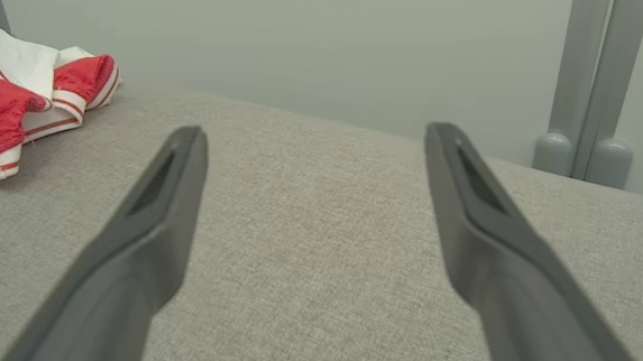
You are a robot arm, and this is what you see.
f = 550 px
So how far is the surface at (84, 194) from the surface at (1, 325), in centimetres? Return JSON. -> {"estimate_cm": 9.9}
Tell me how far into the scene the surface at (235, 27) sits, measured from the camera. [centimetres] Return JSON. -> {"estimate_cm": 74.9}
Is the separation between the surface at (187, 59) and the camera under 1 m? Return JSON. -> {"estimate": true}
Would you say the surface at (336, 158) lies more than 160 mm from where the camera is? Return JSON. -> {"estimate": true}
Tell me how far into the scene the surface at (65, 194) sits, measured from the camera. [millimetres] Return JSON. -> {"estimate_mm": 347}
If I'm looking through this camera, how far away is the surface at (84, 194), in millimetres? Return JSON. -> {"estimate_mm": 346}
